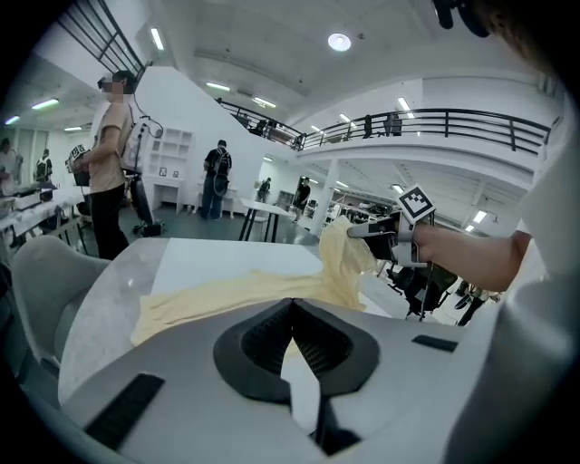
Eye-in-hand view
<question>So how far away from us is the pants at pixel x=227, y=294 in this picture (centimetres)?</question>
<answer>33.8</answer>
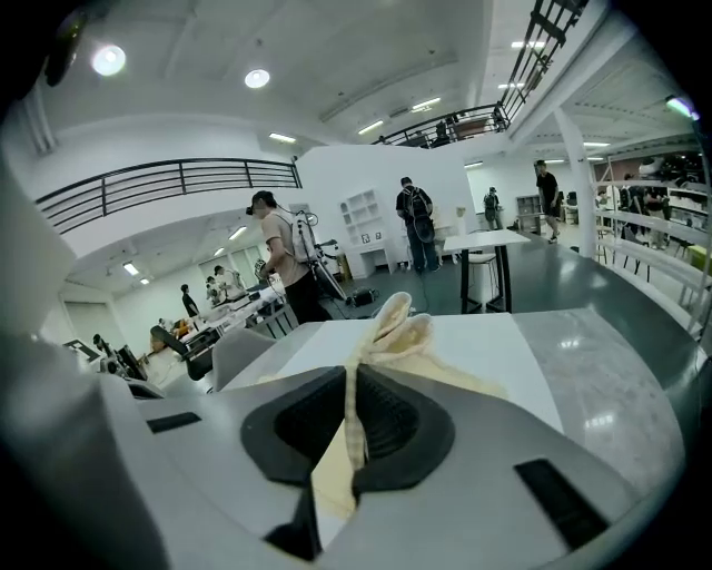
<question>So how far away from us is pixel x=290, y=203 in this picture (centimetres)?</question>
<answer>420.6</answer>
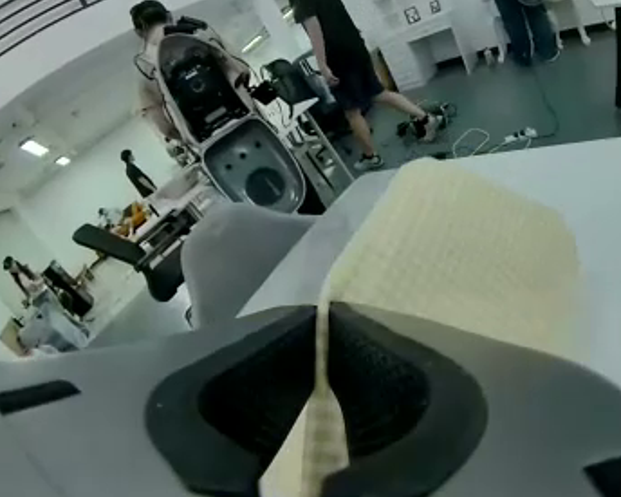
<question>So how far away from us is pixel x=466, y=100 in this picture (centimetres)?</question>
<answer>206.4</answer>
